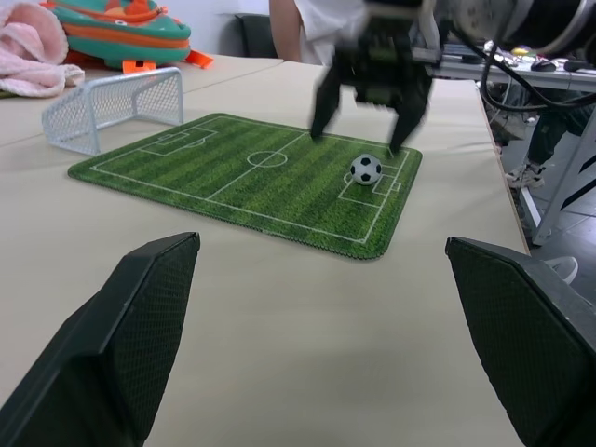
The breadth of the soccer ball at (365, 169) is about 2.3 centimeters.
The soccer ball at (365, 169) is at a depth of 26.6 centimeters.
